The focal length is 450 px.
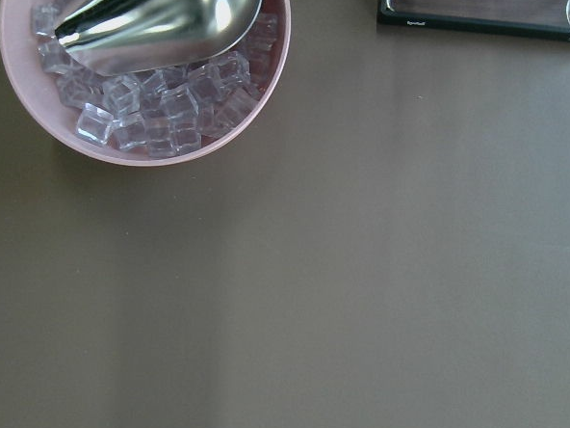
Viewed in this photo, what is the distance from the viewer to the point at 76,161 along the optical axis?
0.394m

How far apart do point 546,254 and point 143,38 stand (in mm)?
376

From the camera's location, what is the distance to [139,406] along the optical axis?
1.258ft

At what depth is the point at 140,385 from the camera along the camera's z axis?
0.384m

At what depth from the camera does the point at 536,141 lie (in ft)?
1.311

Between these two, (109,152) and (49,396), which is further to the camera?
(49,396)

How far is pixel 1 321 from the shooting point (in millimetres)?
386

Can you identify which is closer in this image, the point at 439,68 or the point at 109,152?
the point at 109,152

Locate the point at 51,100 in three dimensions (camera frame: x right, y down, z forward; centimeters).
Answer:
(-17.5, -8.5, 33.2)

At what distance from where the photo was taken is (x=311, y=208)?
1.293 ft

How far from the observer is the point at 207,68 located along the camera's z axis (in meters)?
0.334

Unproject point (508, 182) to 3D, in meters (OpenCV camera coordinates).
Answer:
(0.199, -0.028, 0.397)

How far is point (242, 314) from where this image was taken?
389 mm

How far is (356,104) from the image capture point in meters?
0.400

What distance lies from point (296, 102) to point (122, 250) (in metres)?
0.201

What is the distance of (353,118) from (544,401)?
29.9 centimetres

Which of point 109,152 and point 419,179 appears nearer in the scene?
point 109,152

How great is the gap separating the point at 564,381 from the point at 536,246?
12.0 cm

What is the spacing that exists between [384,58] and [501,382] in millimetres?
304

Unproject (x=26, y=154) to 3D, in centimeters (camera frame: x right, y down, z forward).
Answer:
(-22.9, -5.3, 39.4)

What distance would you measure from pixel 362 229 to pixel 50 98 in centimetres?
27.1
